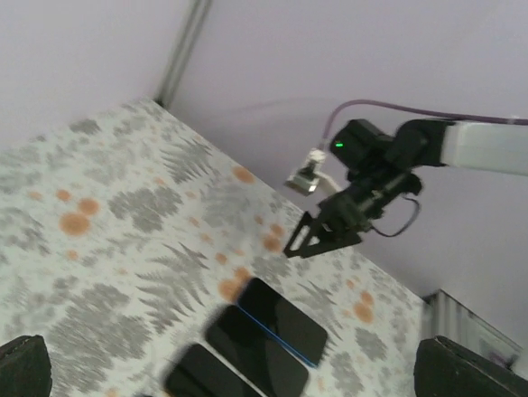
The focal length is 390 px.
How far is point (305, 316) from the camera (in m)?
0.593
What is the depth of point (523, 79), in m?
0.596
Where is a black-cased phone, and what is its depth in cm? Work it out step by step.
Pixel: (289, 325)
Endpoints: (243, 290), (322, 352)
Size in pixels = √((322 - 243)² + (352 - 290)²) = 100 px
Actual size ≈ 14.4 cm
Depth = focal length · actual size / size in pixels = 390 · 14.4 / 100 = 56.2 cm
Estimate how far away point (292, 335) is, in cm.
55.8
